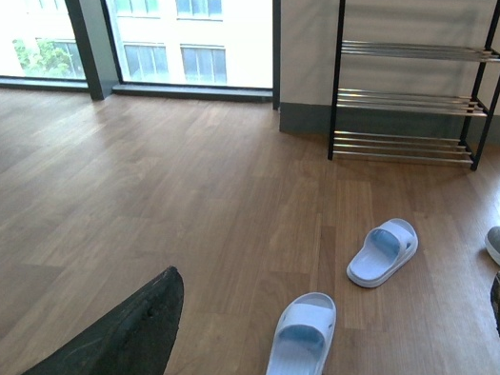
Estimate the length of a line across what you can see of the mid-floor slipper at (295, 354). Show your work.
Real size ≈ 8.9 cm
Edges: (272, 348), (324, 363)
Size in the image = √((324 − 272)² + (363 − 348)²) = 54 px
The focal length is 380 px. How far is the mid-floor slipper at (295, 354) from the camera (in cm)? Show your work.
Depth = focal length × real size / size in the image = 380 × 8.9 / 54 = 62.6 cm
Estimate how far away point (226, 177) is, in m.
1.179
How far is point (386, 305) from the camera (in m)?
0.757
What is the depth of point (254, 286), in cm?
79.1
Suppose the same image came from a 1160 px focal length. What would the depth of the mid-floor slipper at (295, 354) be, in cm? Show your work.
Depth = focal length × real size / size in the image = 1160 × 8.9 / 54 = 191.2 cm
